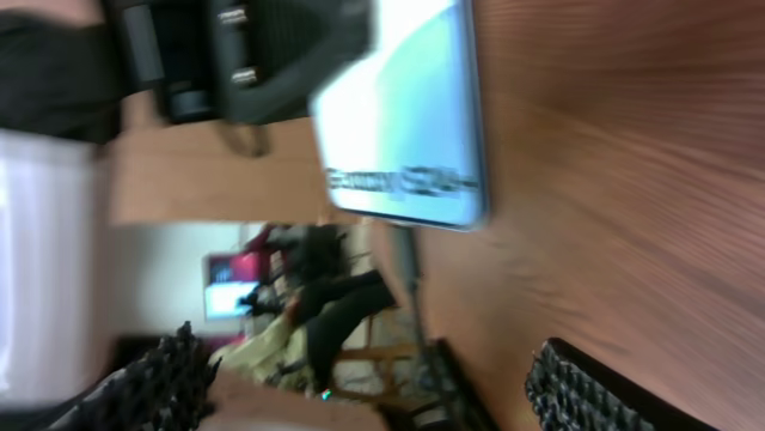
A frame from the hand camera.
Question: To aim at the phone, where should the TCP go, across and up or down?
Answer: 0.5 cm right, then 5.1 cm up

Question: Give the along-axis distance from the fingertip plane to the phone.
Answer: 4.9 cm

